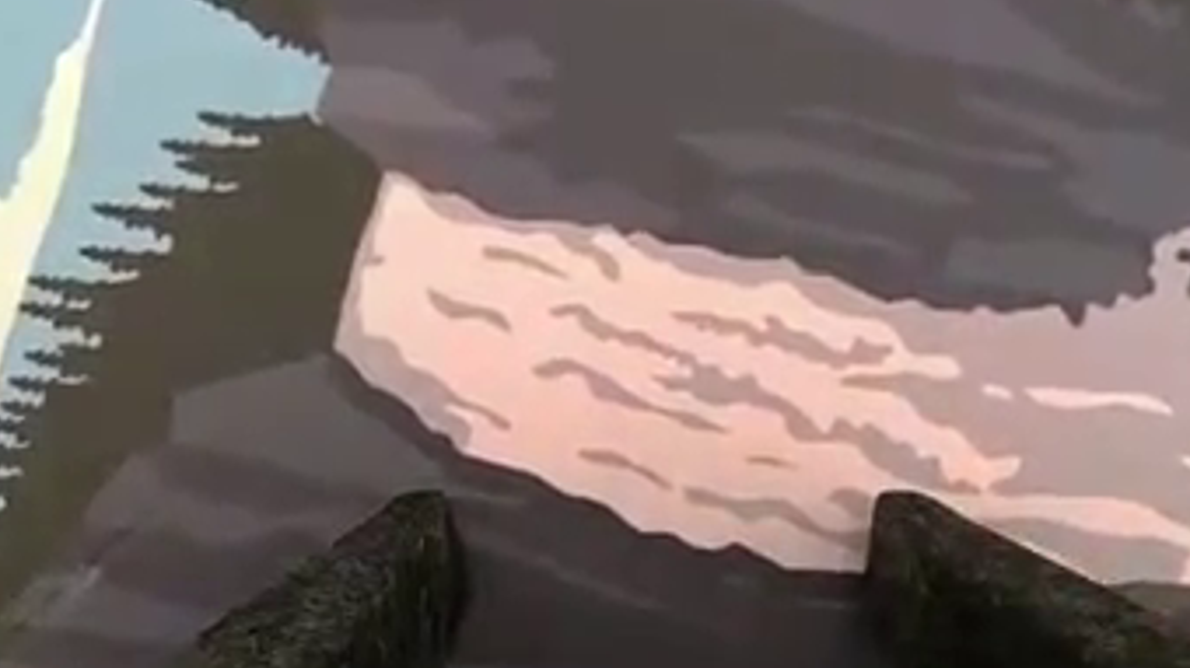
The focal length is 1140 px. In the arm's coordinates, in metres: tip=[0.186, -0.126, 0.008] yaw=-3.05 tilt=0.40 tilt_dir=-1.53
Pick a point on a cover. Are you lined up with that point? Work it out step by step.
Cover: at (187, 127)
Where the gripper would land: (670, 550)
Offset right in the image: about -0.046 m
Offset up in the image: about 0.040 m
Image right, in the arm's axes = (cos(yaw), sin(yaw)) = (cos(-3.05), sin(-3.05)) = (-0.996, -0.091)
Image up, in the arm's axes = (-sin(yaw), cos(yaw)) = (0.091, -0.996)
Move = offset right * image right + offset up * image up = -0.046 * (-0.996, -0.091) + 0.040 * (0.091, -0.996) = (0.049, -0.036) m
Goal = tip + move = (0.186, -0.126) + (0.049, -0.036) = (0.235, -0.162) m
Distance to move = sqrt(0.049^2 + (-0.036)^2) = 0.061 m
Lined up (within 0.02 m)? 0.061 >= 0.02, so no
